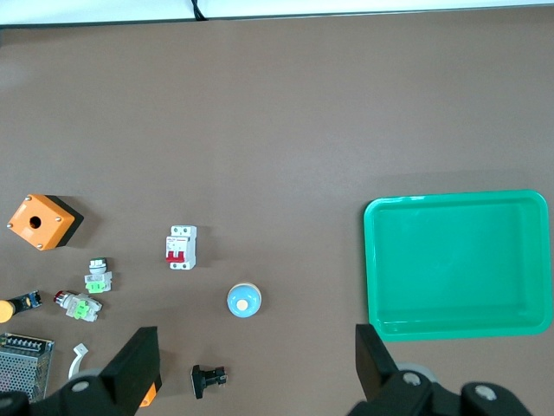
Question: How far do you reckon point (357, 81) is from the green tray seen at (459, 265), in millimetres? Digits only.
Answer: 398

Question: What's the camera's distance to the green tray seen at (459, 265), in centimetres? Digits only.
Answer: 63.1

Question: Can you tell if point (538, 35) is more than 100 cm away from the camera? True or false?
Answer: False

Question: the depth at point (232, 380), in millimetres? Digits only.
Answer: 647

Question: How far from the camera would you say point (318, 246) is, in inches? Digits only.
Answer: 25.2

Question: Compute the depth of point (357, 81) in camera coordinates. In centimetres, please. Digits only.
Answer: 63.3

